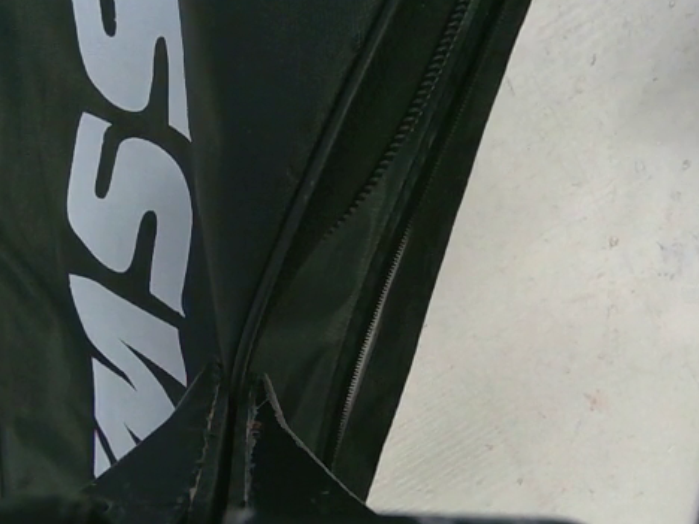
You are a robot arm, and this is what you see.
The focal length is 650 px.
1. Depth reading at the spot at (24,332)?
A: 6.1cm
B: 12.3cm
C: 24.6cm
C
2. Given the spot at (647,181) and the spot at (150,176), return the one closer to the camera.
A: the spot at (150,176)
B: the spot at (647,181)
A
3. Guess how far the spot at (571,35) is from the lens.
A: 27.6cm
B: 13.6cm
A
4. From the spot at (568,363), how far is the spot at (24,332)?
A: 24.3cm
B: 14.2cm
A
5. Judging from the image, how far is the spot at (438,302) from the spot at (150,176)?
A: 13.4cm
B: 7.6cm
A
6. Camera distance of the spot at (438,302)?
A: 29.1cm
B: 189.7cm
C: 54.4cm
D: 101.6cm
A
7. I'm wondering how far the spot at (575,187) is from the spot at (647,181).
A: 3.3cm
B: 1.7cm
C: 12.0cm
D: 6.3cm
A
